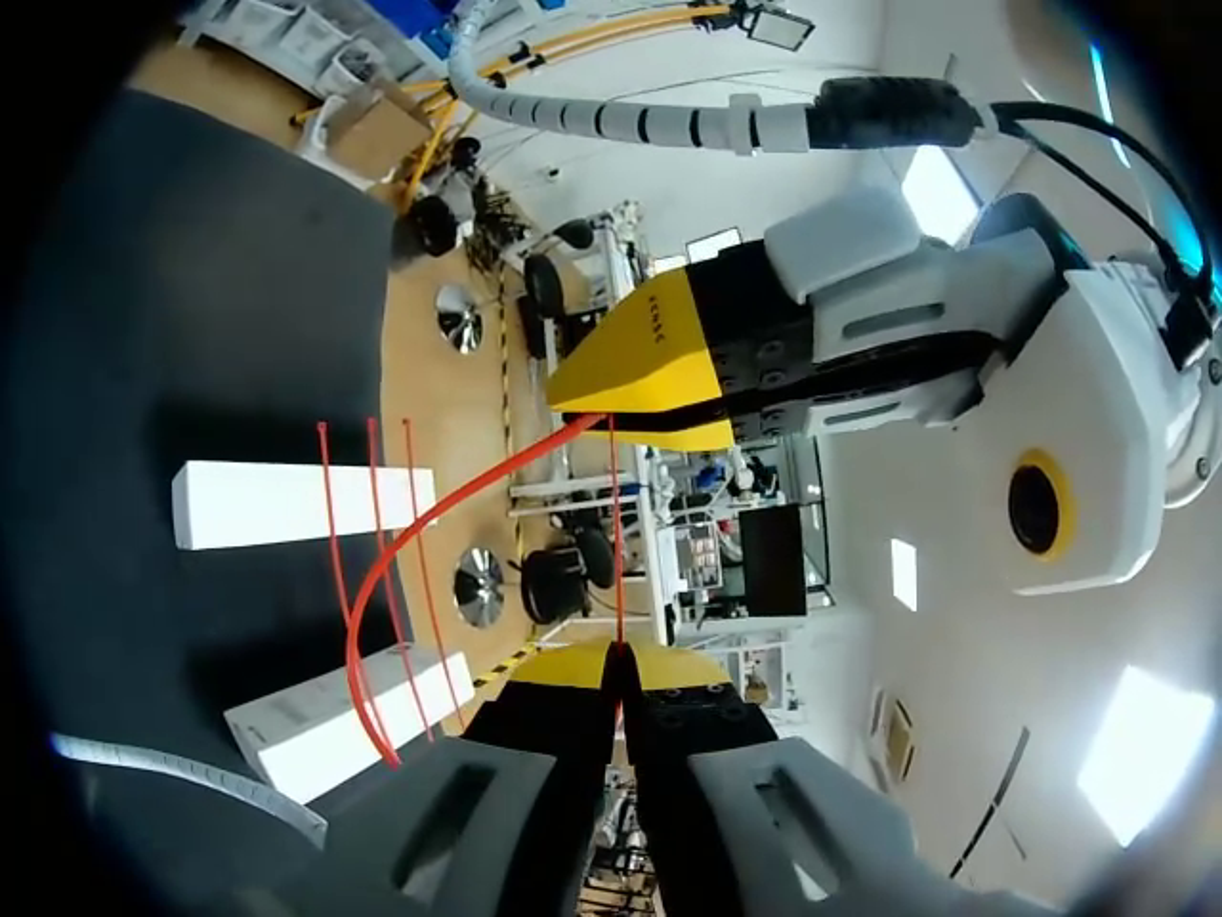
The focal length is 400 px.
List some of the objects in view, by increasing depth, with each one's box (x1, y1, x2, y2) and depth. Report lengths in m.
- black office chair: [519, 525, 615, 625], 1.673 m
- white desk: [510, 227, 678, 644], 1.908 m
- black monitor: [739, 504, 806, 617], 2.029 m

